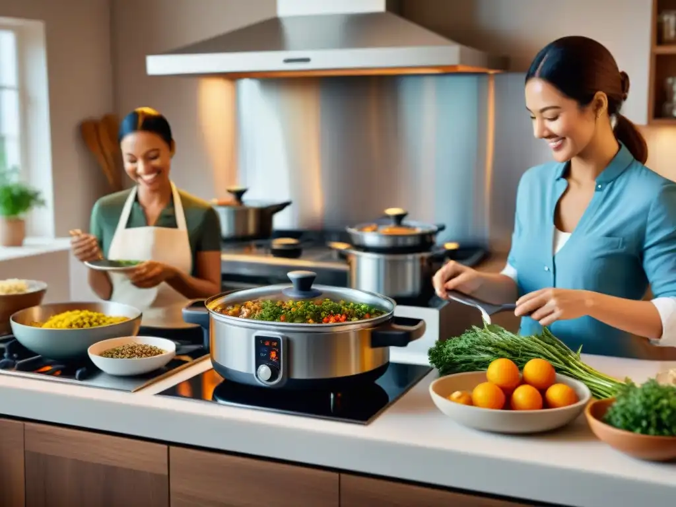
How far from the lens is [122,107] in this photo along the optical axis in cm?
457

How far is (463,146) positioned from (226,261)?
122 centimetres

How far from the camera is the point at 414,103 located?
3947 mm

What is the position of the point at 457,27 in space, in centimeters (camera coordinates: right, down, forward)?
(54, -103, 379)

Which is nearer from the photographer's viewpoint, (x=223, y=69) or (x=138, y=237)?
(x=138, y=237)

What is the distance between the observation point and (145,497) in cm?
168

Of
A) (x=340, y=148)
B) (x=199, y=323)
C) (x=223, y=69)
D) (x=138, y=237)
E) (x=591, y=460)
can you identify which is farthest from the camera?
(x=340, y=148)

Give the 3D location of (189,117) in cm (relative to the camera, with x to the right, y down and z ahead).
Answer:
(-79, -72, 442)

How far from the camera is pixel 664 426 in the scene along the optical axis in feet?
4.33

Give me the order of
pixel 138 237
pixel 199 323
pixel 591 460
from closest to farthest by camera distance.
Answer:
pixel 591 460
pixel 199 323
pixel 138 237

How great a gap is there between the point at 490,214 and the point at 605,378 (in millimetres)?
2304

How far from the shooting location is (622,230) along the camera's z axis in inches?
80.2

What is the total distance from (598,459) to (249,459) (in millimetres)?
629

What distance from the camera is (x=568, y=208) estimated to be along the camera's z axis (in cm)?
218

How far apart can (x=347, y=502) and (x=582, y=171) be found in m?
1.09

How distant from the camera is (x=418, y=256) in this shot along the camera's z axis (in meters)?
3.24

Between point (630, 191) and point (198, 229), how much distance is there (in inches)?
50.6

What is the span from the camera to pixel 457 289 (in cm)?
202

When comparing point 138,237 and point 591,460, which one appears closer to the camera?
point 591,460

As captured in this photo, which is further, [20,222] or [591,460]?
[20,222]

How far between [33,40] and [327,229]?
173 cm

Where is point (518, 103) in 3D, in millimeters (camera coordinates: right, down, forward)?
(810, -674, 3740)

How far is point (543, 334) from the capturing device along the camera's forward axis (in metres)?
1.72
